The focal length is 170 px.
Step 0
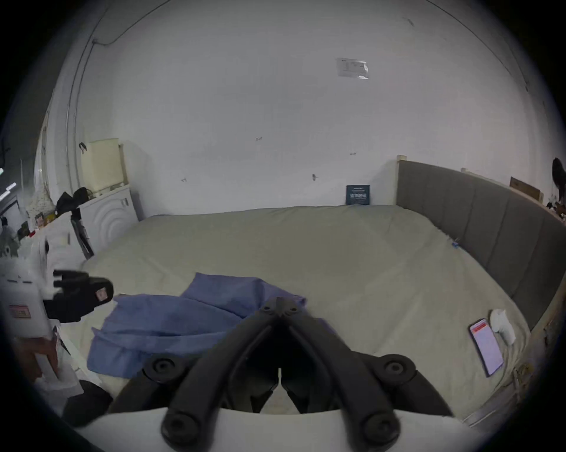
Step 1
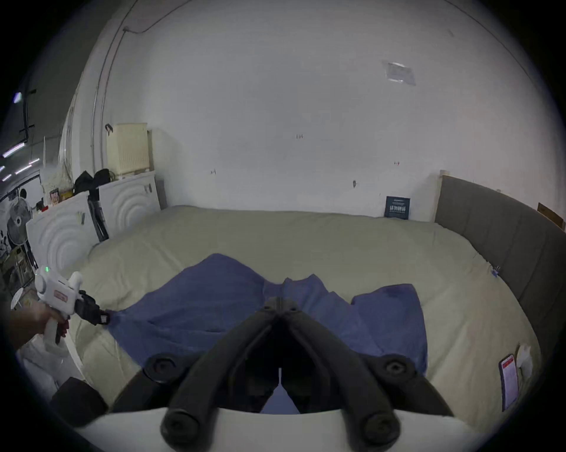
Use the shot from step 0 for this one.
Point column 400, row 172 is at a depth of 89.0cm.
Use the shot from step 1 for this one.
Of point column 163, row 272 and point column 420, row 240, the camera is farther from point column 420, row 240.
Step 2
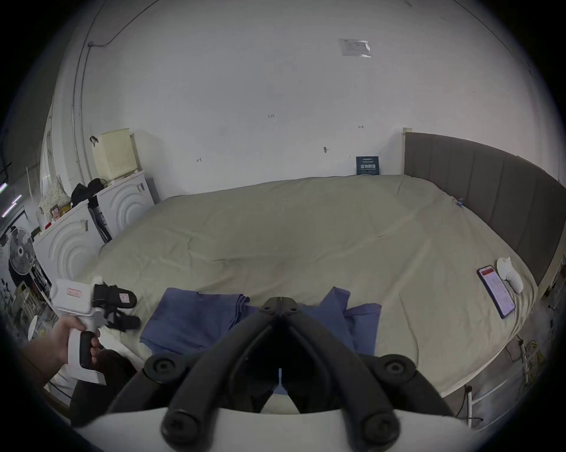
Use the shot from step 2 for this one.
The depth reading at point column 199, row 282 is 36.5cm.
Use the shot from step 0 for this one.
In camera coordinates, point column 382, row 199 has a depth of 106.3cm.
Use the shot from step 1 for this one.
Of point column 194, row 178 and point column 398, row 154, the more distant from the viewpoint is point column 194, row 178.
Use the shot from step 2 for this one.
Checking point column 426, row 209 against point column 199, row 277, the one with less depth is point column 199, row 277.
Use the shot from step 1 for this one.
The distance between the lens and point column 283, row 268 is 48.2cm.
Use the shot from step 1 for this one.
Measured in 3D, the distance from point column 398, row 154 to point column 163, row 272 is 127.1cm.
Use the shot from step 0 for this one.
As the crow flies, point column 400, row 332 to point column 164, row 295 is 61.3cm.
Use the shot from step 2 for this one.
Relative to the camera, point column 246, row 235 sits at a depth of 53.3cm.
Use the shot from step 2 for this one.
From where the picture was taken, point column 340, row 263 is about 36.7cm away.
